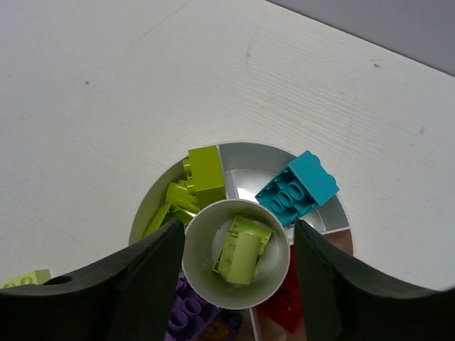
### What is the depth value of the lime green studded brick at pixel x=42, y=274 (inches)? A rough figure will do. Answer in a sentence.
The range from the camera to the lime green studded brick at pixel x=42, y=274 is 11 inches.

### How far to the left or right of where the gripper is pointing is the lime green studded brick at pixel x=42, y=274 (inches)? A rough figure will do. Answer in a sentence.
The lateral move that lines the hand up with the lime green studded brick at pixel x=42, y=274 is 7 inches left.

